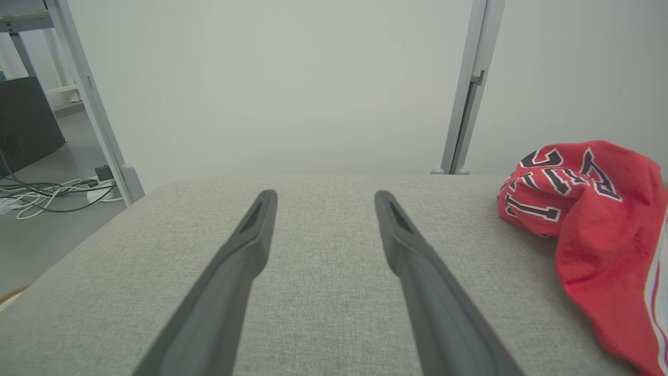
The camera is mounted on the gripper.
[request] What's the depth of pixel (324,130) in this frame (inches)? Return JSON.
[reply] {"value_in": 27.1}
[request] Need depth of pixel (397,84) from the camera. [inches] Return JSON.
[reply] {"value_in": 24.5}
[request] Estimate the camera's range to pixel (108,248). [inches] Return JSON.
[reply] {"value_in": 11.4}
